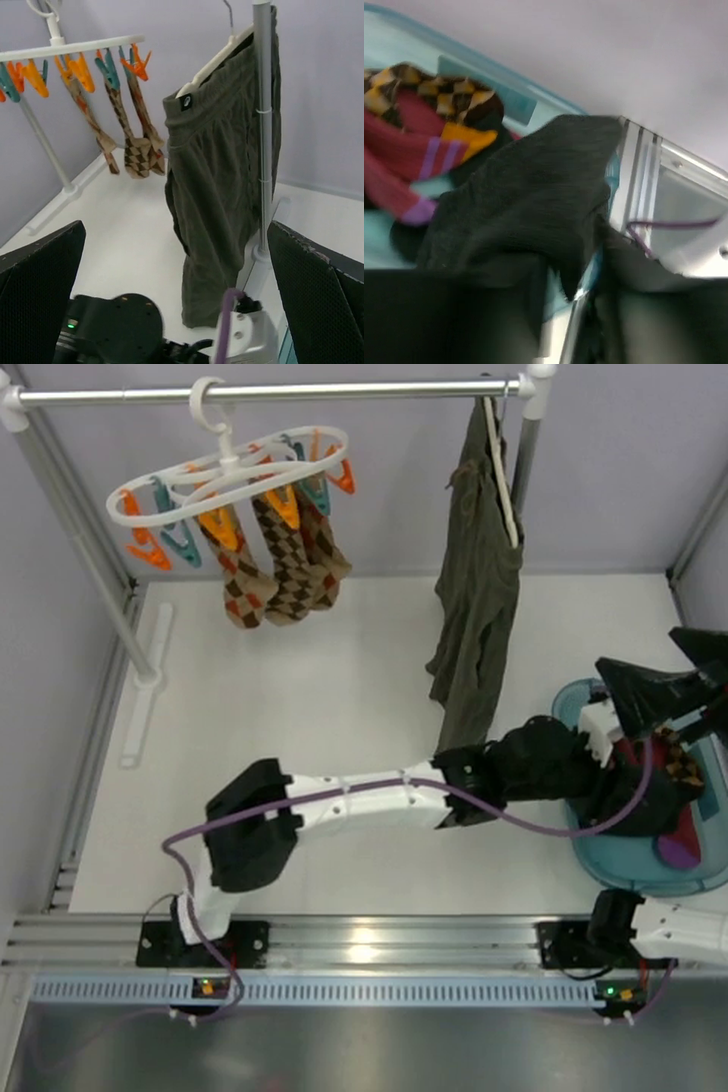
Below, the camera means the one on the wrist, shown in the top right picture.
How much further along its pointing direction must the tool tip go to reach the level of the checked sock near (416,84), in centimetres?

22.1 centimetres along the approach axis.

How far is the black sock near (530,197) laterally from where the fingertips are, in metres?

0.017 metres left, more or less.

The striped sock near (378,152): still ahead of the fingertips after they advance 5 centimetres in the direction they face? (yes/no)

yes

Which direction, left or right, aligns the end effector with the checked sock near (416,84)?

I'd say left.

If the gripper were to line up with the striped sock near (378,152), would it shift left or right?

Left, no doubt.

